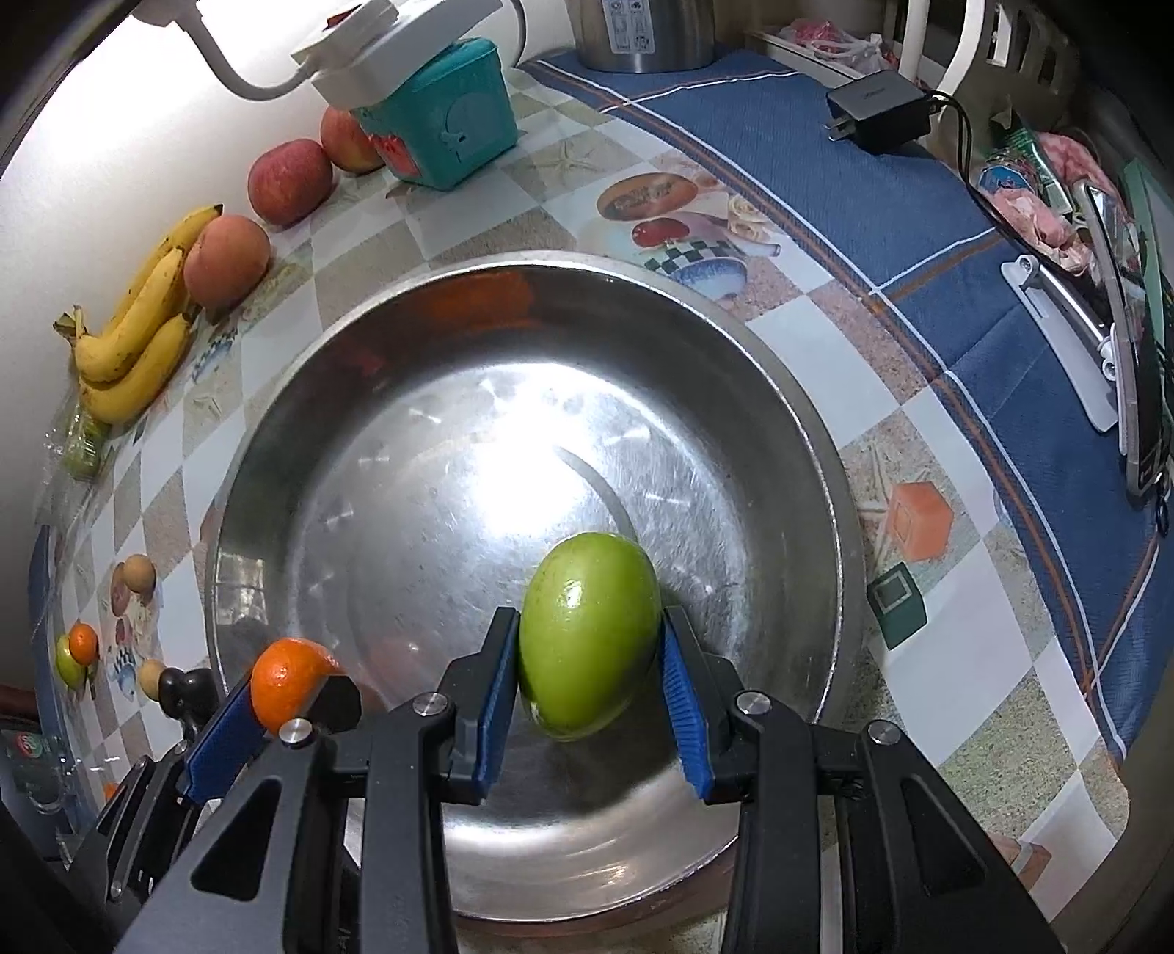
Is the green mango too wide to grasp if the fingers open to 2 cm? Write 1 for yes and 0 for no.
1
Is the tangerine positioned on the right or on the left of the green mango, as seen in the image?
Left.
